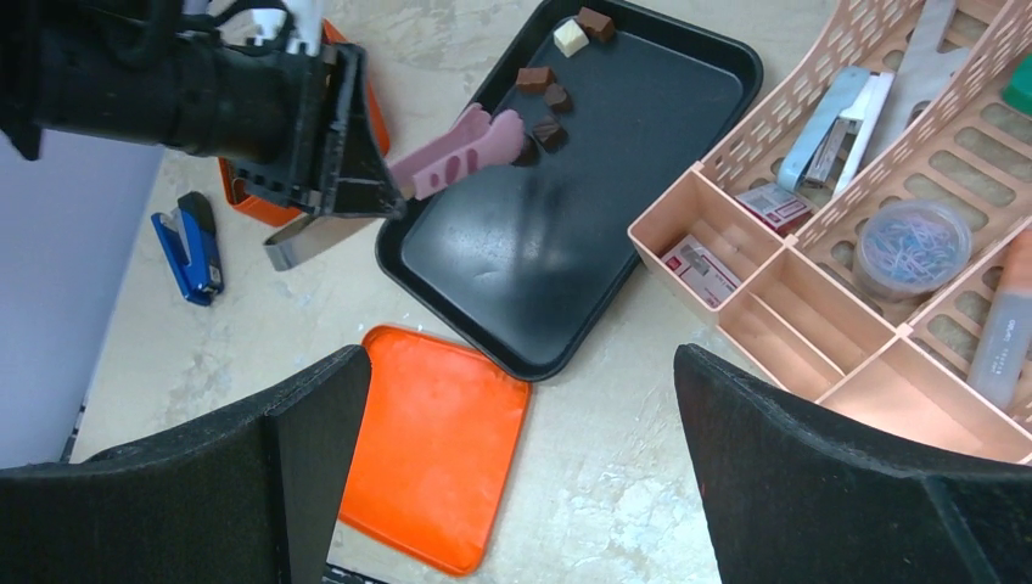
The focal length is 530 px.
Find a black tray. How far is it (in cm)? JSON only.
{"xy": [510, 252], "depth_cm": 50.1}
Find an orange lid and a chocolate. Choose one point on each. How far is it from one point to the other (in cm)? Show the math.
Orange lid: pixel (446, 406), depth ≈ 48.5 cm
Chocolate: pixel (593, 24), depth ≈ 50.2 cm
Difference in the image plane ≈ 38.7 cm
Depth difference = 50.2 - 48.5 = 1.7 cm
Distance = √(difference in the image plane² + depth difference²) = √(38.7² + 1.7²) = 38.7 cm
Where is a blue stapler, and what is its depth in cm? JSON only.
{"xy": [184, 228], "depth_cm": 64.0}
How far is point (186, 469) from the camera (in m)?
0.070
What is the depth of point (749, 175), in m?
0.429
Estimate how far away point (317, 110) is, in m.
0.291
